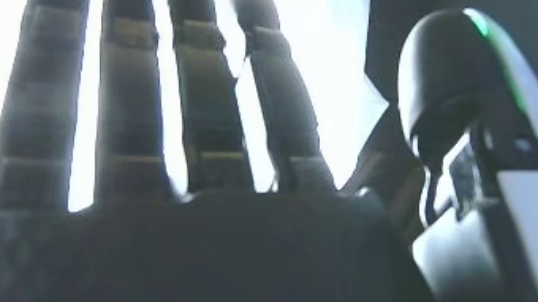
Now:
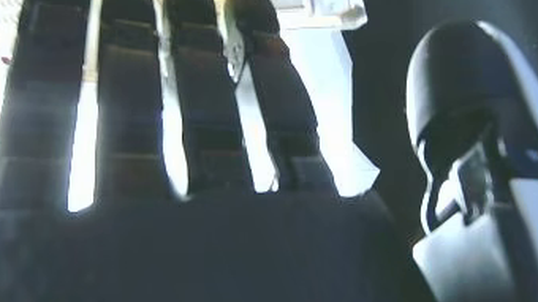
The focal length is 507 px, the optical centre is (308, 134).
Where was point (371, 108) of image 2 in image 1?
[384, 39]
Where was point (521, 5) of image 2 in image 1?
out of view
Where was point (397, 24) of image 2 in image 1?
out of view
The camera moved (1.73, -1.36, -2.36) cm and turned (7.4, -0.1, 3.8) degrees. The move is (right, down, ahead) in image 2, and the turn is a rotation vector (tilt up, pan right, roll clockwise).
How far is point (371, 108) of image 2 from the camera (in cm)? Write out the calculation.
Same point in image 1: (384, 39)
Lens distortion: small
With the camera's turn undone = (384, 39) rotated by (-7.4, 0.1, -3.8) degrees = (379, 101)
Parallax in x = 379 − 371 = 8 px, too small to triangulate
Estimated depth ≈ 107.2 cm
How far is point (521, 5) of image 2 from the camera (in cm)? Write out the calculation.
Same point in image 1: out of view, so can't triangulate
Estimated depth ≈ 84.2 cm
